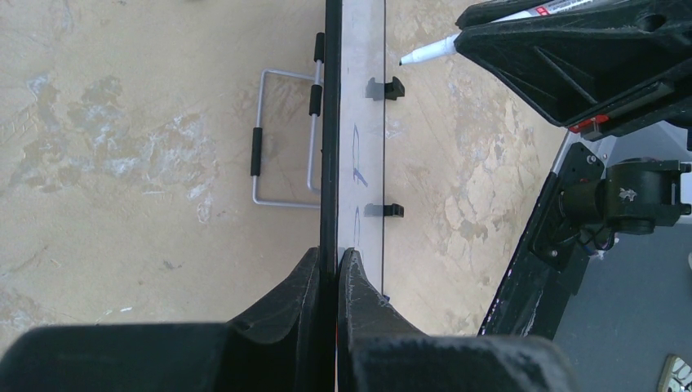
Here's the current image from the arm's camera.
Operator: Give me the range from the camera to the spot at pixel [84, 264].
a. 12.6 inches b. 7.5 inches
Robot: a
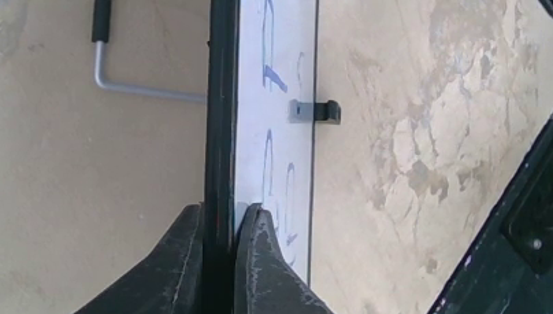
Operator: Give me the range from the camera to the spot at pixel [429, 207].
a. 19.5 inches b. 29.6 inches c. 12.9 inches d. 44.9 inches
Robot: a
